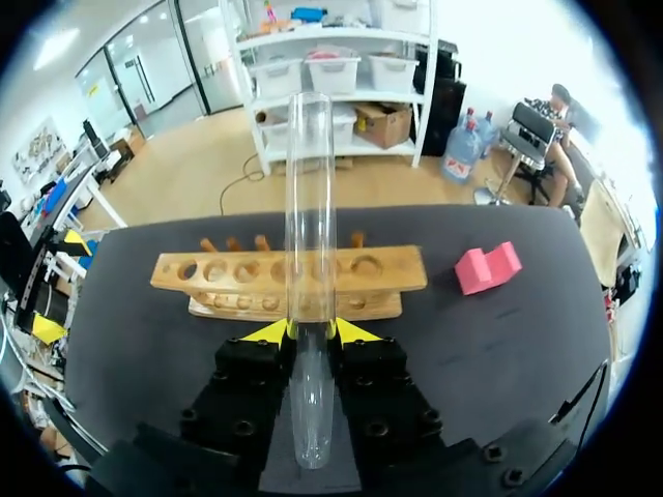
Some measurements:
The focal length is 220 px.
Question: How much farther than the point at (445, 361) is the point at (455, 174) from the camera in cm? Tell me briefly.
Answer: Roughly 116cm farther from the camera.

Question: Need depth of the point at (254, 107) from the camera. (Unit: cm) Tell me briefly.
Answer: I'd estimate 111cm.

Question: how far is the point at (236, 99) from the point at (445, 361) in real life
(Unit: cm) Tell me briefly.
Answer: Estimated: 358cm.

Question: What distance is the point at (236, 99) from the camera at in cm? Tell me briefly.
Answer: That's 262cm.

